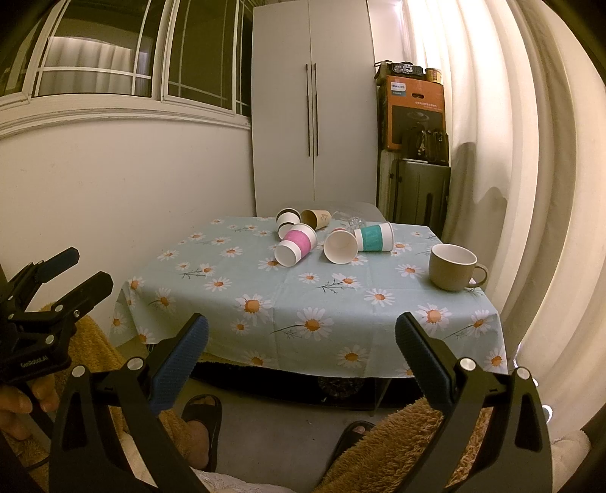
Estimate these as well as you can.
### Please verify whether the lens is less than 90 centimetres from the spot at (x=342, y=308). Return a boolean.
true

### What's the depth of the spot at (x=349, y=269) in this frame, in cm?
48.4 centimetres

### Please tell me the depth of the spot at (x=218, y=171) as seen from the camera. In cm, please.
137.9 centimetres

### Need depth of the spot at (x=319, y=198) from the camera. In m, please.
1.860 metres

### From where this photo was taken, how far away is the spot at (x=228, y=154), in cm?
147.2 centimetres

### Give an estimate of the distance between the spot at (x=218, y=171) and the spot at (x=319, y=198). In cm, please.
83.9 centimetres

